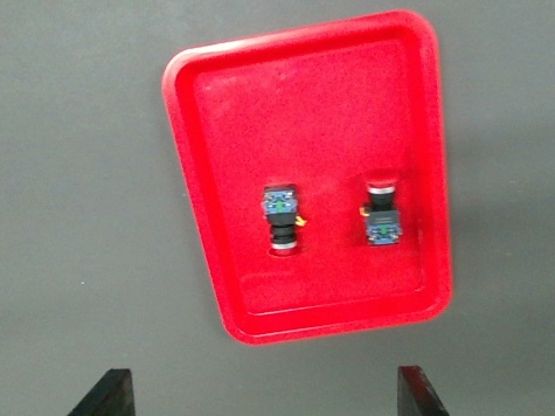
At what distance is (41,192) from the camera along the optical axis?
51.6 cm

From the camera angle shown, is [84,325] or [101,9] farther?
[84,325]

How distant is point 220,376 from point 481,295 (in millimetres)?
345

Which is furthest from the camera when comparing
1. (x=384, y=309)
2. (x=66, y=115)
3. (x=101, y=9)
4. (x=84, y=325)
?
(x=84, y=325)

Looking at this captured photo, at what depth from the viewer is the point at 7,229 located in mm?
532

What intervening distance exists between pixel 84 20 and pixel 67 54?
3.9cm

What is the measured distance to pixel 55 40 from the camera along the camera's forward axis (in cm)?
46.6

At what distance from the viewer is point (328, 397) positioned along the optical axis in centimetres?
58.7

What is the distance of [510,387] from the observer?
57.0 cm

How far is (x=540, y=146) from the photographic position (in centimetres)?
47.4

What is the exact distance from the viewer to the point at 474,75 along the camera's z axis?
0.455 meters

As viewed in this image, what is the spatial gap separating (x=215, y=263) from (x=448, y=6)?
0.356 metres

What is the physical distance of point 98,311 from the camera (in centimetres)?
56.1

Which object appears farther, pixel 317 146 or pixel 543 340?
pixel 543 340

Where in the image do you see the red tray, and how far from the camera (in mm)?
(304, 314), 546 mm

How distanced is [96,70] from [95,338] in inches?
12.78

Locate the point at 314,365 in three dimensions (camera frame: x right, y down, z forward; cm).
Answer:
(4.8, 20.2, 57.2)

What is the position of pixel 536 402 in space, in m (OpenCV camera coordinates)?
(0.346, 0.259, 0.575)
